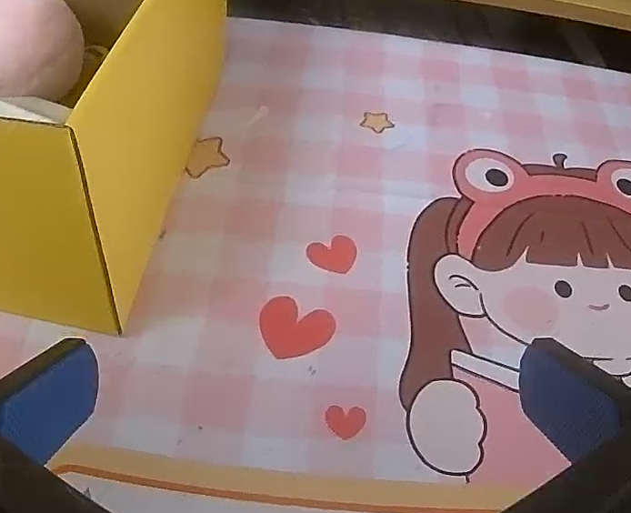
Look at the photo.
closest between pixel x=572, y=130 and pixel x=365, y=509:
Pixel x=365, y=509.
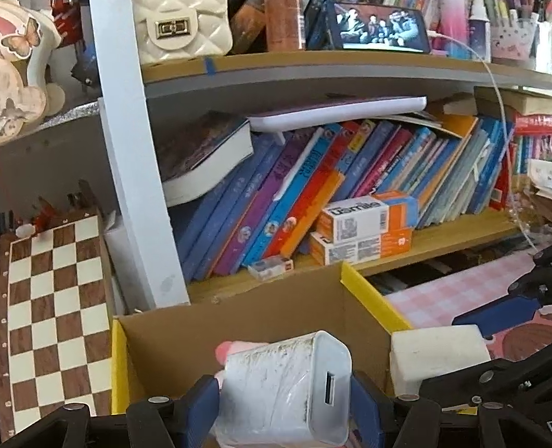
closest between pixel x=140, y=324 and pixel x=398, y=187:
Pixel x=140, y=324.
